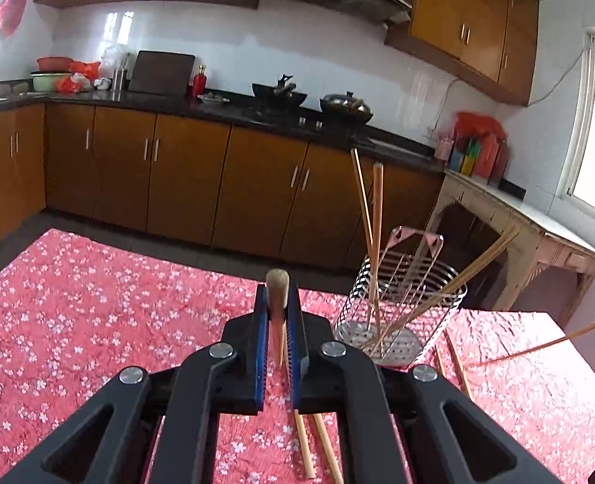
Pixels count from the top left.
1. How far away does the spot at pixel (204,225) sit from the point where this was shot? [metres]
roughly 1.49 meters
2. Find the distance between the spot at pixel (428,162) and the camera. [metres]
roughly 1.66 meters
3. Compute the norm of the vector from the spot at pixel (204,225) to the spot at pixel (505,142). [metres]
roughly 2.13 meters
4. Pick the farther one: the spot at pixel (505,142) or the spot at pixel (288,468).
the spot at pixel (505,142)
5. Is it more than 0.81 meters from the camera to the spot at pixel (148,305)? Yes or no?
no
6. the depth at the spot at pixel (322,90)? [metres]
roughly 1.70 meters
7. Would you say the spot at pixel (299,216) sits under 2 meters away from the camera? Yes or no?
yes
